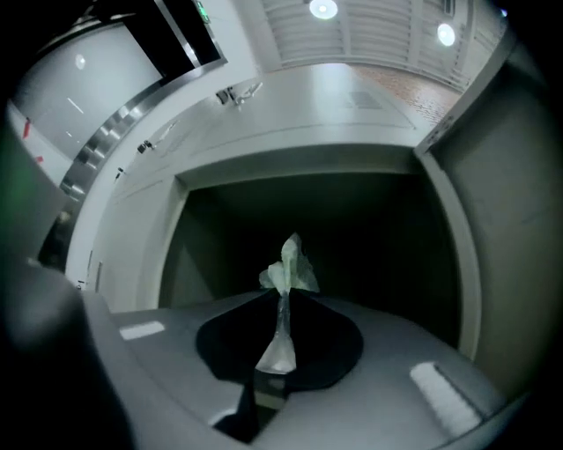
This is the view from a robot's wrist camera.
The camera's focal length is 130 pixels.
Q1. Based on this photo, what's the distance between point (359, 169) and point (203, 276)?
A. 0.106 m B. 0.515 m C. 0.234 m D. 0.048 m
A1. C

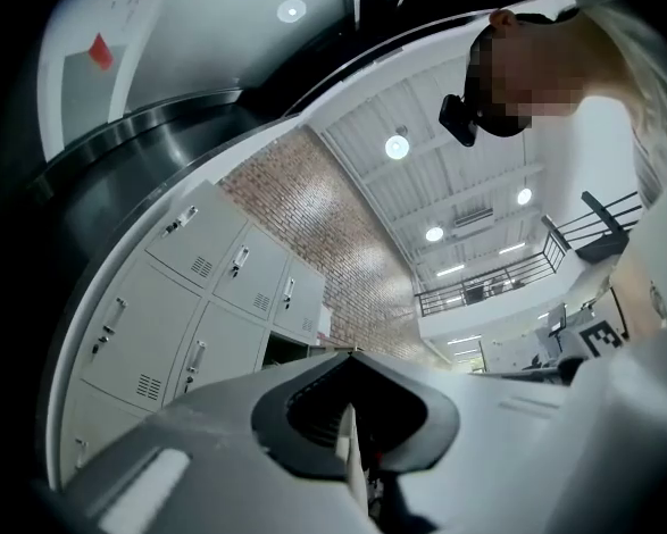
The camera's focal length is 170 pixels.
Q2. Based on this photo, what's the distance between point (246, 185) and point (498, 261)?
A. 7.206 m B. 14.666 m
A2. A

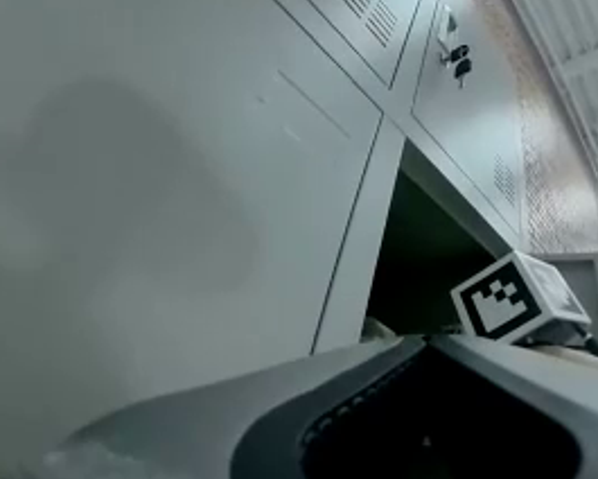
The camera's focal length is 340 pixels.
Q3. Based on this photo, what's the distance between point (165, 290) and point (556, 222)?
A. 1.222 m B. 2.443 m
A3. B

